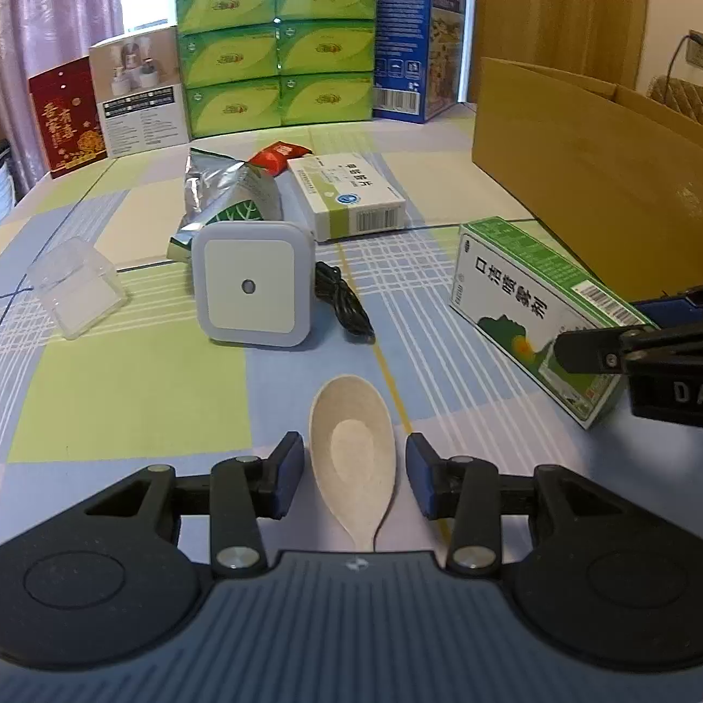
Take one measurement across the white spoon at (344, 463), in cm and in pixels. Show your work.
Physical span ≈ 3.2 cm
Edge pixels: (313, 467), (396, 459)
Span in pixels = √((396 − 313)² + (467 − 459)²) = 83 px
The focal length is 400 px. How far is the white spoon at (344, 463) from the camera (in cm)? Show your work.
Depth = focal length × physical span ÷ span in pixels = 400 × 3.2 ÷ 83 = 15.4 cm
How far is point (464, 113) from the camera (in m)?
0.599
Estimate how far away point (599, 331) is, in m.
0.139
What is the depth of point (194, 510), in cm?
9.3
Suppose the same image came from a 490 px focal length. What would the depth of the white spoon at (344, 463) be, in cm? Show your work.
Depth = focal length × physical span ÷ span in pixels = 490 × 3.2 ÷ 83 = 18.9 cm
